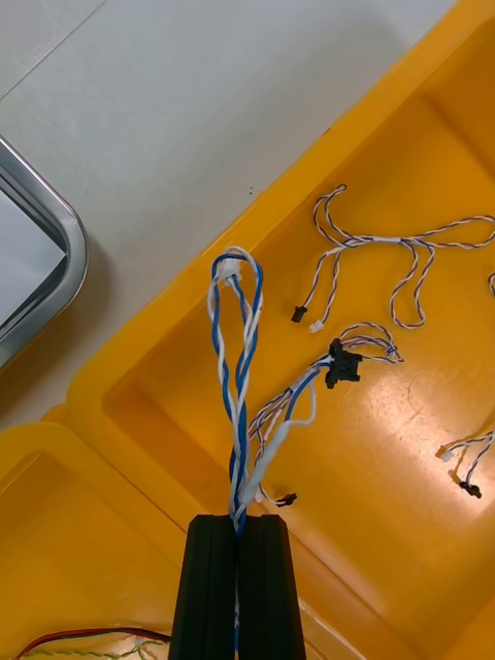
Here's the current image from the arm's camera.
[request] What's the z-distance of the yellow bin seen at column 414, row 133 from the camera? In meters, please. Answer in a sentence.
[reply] From where the picture was taken, the yellow bin seen at column 414, row 133 is about 0.26 m away.
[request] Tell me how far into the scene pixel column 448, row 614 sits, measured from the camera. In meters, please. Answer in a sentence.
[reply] From the viewpoint of this photo, pixel column 448, row 614 is 0.29 m away.
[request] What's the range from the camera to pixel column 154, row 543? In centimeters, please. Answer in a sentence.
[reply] The camera sees pixel column 154, row 543 at a depth of 20 cm.
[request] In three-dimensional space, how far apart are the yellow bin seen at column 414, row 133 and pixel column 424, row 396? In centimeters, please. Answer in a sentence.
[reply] A string stretched from the yellow bin seen at column 414, row 133 to pixel column 424, row 396 would measure 17 cm.
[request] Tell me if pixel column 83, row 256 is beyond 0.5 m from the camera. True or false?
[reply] False.
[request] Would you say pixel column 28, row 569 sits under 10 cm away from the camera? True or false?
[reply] False.
